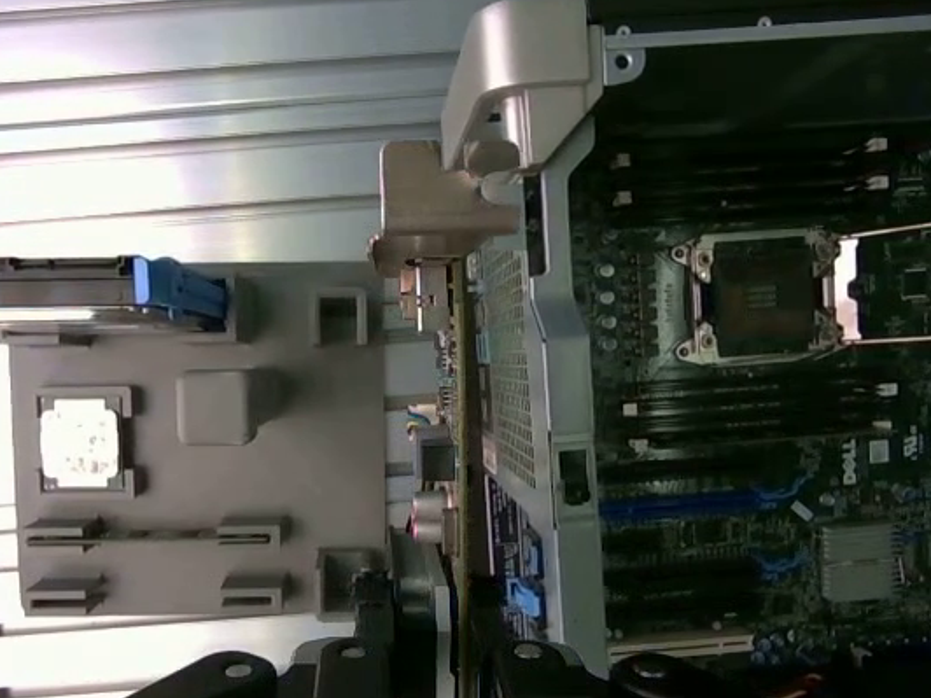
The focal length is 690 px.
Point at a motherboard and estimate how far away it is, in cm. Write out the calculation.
Position in the image: (762, 277)
Opposite edges: (759, 134), (773, 663)
Span in the image = sqrt((773 - 759)^2 + (663 - 134)^2) = 529 px
Actual span: about 30.4 cm
Depth = focal length * actual span / span in the image = 690 * 30.4 / 529 = 39.7 cm
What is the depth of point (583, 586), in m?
0.247
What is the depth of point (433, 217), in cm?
13.3
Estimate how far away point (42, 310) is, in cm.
25.4
